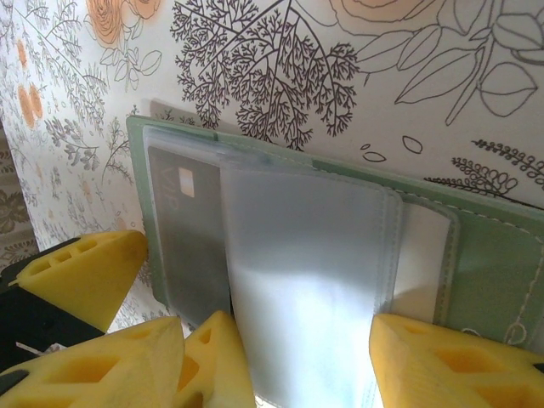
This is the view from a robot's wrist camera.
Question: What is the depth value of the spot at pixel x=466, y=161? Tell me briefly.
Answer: It's 71 mm away.

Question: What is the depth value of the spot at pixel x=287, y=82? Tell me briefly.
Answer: It's 98 mm away.

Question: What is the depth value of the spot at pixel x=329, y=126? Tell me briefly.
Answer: It's 92 mm away.

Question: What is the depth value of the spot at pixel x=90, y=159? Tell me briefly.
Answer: It's 229 mm away.

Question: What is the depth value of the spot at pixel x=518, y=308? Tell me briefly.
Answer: It's 70 mm away.

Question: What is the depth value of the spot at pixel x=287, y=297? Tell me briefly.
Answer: It's 105 mm away.

